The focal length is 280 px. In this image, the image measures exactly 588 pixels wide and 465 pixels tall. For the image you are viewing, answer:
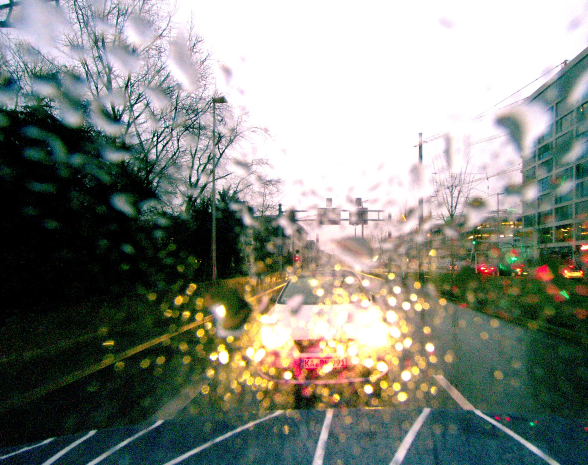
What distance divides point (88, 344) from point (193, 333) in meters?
2.29

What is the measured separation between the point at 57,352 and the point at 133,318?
1.88 m

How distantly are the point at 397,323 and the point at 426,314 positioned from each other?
62.4 inches

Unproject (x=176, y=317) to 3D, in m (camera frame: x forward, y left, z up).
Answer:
(8.70, 3.39, -2.54)

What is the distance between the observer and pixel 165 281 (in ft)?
42.5

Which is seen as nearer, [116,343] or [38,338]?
[38,338]

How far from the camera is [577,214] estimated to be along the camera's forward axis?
1614 inches

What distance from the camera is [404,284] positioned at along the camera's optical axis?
58.7 ft

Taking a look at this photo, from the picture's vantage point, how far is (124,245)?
865cm

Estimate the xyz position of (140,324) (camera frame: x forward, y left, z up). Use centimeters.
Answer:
(718, 362, -224)

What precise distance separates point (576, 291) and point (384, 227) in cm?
2167

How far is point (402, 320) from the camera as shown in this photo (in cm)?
747

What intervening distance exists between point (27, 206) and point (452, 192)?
14570mm

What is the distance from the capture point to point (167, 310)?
8.27m

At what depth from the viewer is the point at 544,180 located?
162 feet

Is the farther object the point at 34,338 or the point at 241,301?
the point at 241,301

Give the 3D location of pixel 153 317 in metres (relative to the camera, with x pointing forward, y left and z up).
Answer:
(7.65, 3.52, -2.20)

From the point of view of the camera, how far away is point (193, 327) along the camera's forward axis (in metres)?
7.68

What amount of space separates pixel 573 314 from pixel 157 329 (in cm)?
1133

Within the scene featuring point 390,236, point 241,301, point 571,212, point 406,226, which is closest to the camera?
point 241,301

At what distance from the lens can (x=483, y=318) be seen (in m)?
7.11

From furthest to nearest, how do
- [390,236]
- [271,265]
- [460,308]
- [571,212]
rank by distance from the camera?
1. [571,212]
2. [271,265]
3. [390,236]
4. [460,308]

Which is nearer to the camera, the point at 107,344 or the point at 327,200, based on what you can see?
the point at 107,344
